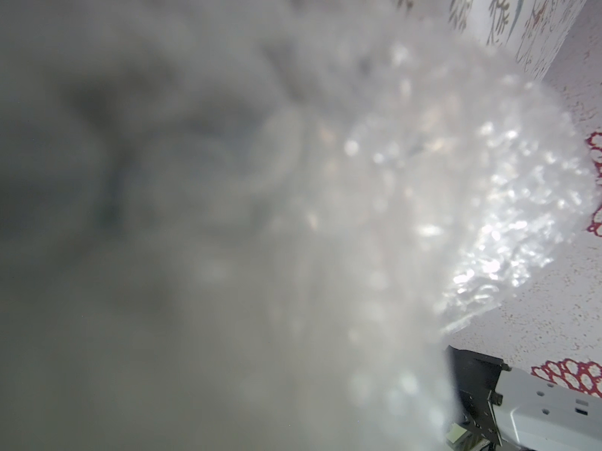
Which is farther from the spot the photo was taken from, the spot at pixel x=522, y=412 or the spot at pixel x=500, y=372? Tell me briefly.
Farther: the spot at pixel x=500, y=372

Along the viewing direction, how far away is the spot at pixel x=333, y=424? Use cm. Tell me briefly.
Depth: 6.8 cm.

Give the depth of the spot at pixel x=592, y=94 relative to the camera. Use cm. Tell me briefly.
Roughly 43.4 cm.

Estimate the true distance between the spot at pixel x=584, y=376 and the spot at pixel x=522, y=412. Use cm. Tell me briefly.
Best guess: 42.4 cm.

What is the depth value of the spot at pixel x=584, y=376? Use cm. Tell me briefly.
50.9 cm from the camera.

